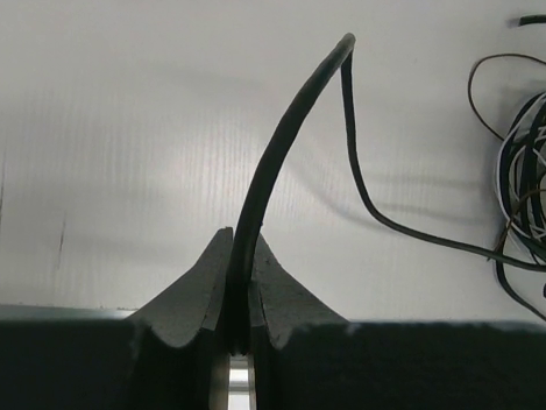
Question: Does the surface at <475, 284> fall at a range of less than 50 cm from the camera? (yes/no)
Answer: yes

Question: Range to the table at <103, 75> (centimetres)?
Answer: It's roughly 30.1 cm from the lens.

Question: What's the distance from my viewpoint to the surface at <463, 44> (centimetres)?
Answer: The camera is 37.4 cm from the surface at <463, 44>.

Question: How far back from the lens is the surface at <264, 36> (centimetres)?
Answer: Looks like 32.9 cm.

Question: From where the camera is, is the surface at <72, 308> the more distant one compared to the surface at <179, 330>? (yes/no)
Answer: yes

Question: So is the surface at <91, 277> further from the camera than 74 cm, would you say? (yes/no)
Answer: no

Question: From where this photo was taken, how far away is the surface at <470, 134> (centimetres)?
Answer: I'd estimate 38.2 cm.

